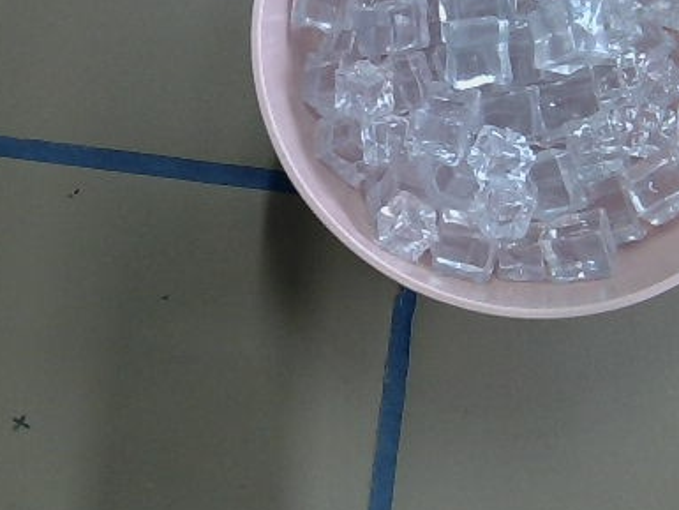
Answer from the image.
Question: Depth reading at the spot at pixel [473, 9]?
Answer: The spot at pixel [473, 9] appears at a camera distance of 320 mm.

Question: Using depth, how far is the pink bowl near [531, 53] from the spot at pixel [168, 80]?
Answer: The pink bowl near [531, 53] and the spot at pixel [168, 80] are 171 mm apart.

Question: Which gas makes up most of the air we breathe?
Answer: Nitrogen

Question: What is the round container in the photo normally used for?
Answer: It is normally used for holding or serving food and other small items.

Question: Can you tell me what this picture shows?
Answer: A pink bowl full of clear, ice-like cubes sits on a grey-brown surface marked with strips of blue tape.

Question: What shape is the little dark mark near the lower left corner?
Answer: A small cross or X

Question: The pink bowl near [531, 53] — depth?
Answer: The z-distance from the camera to the pink bowl near [531, 53] is 314 mm.

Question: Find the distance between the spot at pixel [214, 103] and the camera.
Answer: As far as I can tell, the spot at pixel [214, 103] is 382 mm from the camera.

